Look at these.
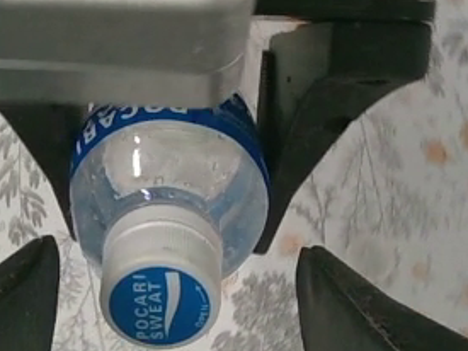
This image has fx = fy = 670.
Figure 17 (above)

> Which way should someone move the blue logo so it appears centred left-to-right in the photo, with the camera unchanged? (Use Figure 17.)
Right
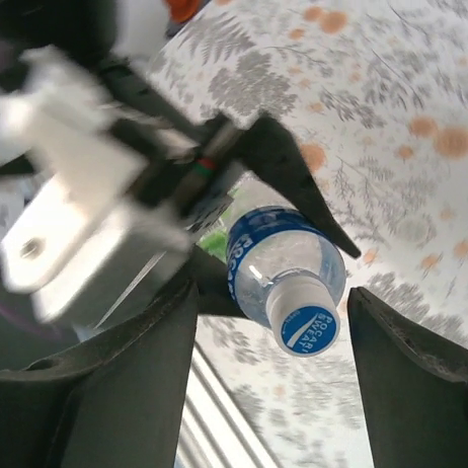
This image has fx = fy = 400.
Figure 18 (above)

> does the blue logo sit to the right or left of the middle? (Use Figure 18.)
Right
